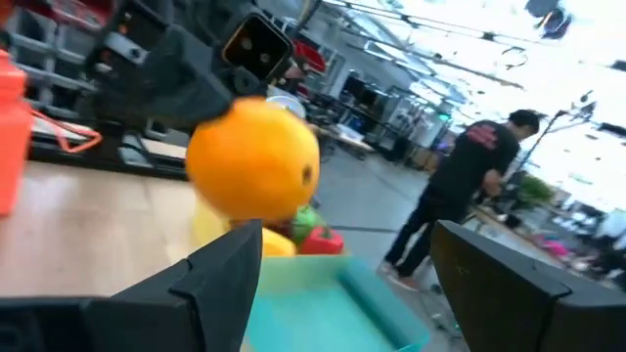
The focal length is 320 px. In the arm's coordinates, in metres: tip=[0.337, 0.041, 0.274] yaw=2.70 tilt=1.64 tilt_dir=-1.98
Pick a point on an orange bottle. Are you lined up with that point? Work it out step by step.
Orange bottle: pixel (16, 117)
Spot straight below the gripper: below the image
Offset right in the image ≈ -0.321 m
Offset up in the image ≈ 0.250 m
Image right, in the arm's axes = (cos(yaw), sin(yaw)) = (cos(2.70), sin(2.70)) = (-0.904, 0.427)
Image up, in the arm's axes = (-sin(yaw), cos(yaw)) = (-0.427, -0.904)
Move = offset right × image right + offset up × image up = -0.321 × (-0.904, 0.427) + 0.250 × (-0.427, -0.904) = (0.183, -0.363) m
New position = tip + move = (0.337, 0.041) + (0.183, -0.363) = (0.520, -0.322) m
Length of the move = √(0.183² + (-0.363)²) = 0.407 m
Lined up (within 0.02 m)? 0.407 ≥ 0.02, so no
